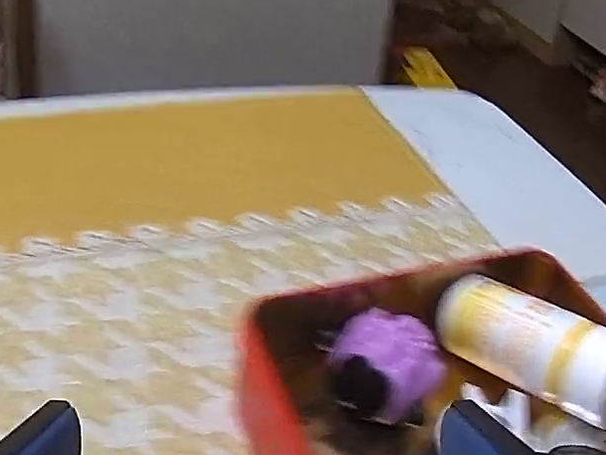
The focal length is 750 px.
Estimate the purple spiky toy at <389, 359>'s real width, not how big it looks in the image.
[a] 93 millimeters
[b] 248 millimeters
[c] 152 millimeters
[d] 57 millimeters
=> d
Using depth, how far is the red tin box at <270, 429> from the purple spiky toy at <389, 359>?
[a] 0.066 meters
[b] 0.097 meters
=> a
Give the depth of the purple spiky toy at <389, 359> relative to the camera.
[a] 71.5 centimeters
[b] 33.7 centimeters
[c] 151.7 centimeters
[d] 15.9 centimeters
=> b
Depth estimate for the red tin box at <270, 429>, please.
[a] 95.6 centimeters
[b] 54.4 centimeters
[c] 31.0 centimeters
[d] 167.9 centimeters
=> c
